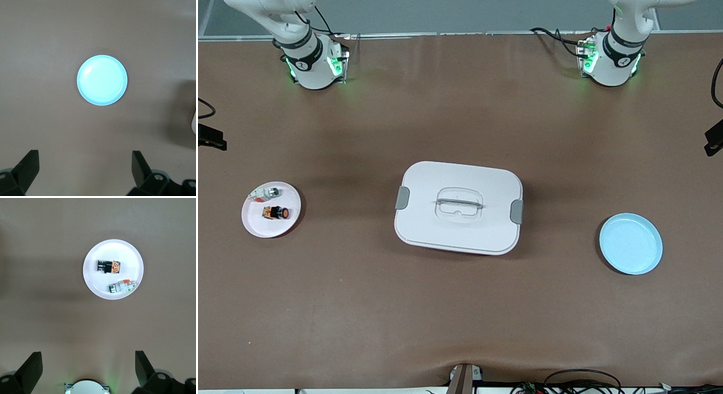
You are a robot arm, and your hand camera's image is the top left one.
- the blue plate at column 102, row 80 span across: 18.8 cm
